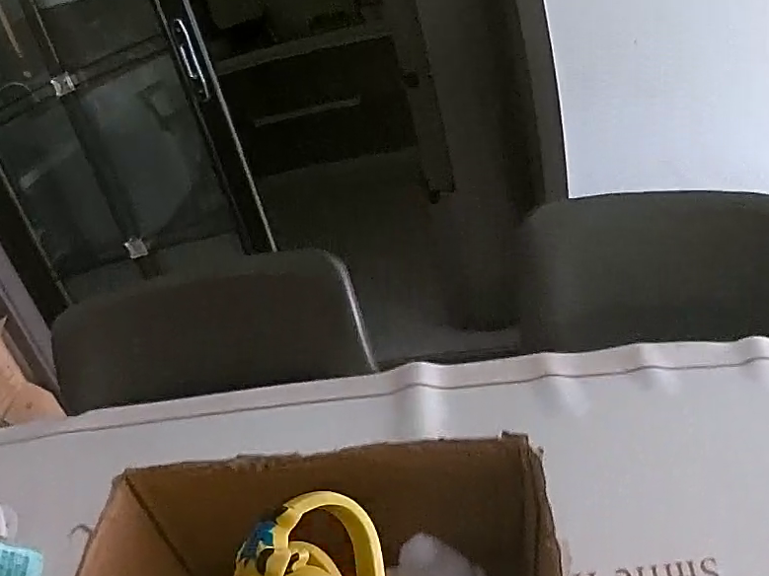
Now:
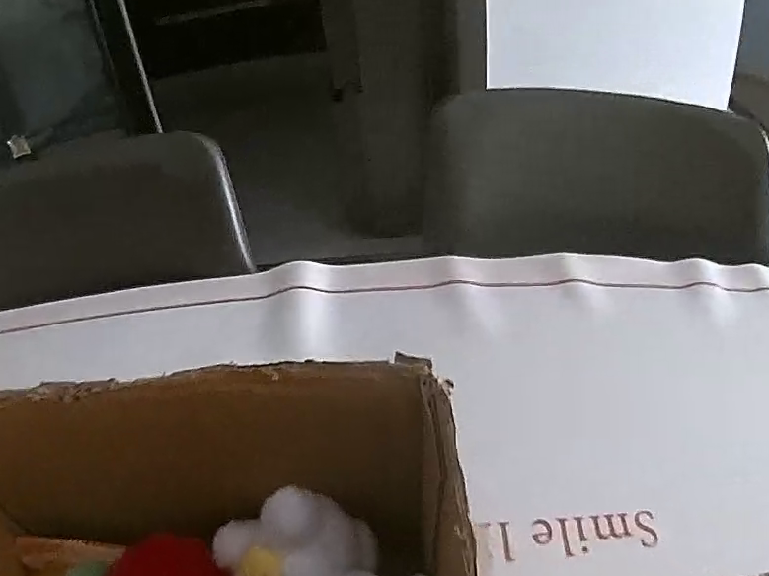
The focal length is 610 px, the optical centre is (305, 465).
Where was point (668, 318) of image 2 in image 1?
[729, 391]
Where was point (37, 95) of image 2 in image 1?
[152, 199]
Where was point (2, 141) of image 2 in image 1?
[119, 242]
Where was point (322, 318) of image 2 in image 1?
[439, 408]
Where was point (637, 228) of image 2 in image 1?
[702, 313]
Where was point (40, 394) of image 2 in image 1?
[237, 463]
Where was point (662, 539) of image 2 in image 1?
out of view
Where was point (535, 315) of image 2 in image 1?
[616, 399]
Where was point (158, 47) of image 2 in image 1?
[259, 149]
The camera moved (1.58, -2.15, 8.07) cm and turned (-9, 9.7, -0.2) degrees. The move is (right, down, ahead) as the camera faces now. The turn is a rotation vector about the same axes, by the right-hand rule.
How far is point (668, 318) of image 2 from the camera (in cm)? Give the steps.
Match in image 1: (729, 391)
Lens distortion: too large to triangulate
Depth ~ 40.8 cm
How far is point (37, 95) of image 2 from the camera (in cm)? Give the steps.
Match in image 1: (152, 199)
Lens distortion: too large to triangulate
Depth ~ 114.5 cm
